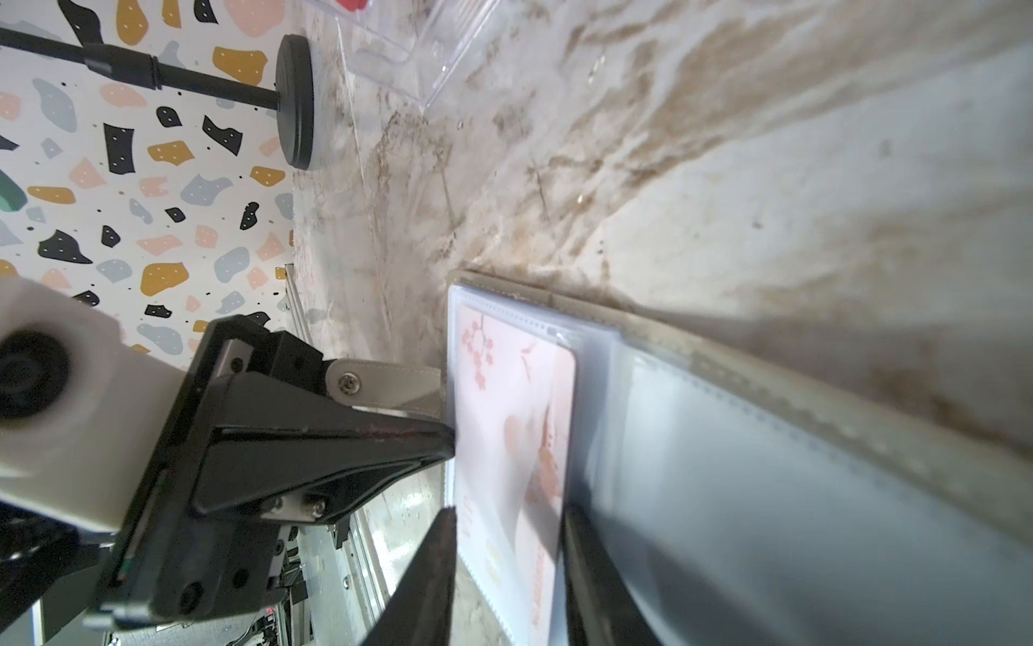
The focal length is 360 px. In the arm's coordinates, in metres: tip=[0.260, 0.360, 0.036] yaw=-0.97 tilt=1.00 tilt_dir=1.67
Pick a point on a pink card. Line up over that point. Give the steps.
Pink card: at (514, 371)
Going straight down, the gripper lands at: (537, 515)
Gap right in the picture ~ -0.010 m
Gap up in the picture ~ 0.036 m
Picture right, in the arm's axes = (cos(yaw), sin(yaw)) = (cos(-0.97), sin(-0.97)) = (0.565, -0.825)
Picture up, in the arm's axes = (-sin(yaw), cos(yaw)) = (0.825, 0.565)
Move = gap right * picture right + gap up * picture up = -0.010 * (0.565, -0.825) + 0.036 * (0.825, 0.565) = (0.024, 0.029) m
Target = tip + move = (0.260, 0.360) + (0.024, 0.029) = (0.284, 0.389) m
Distance to move = sqrt(0.024**2 + 0.029**2) = 0.038 m
Lined up before the move (within 0.02 m)? 0.038 >= 0.02, so no
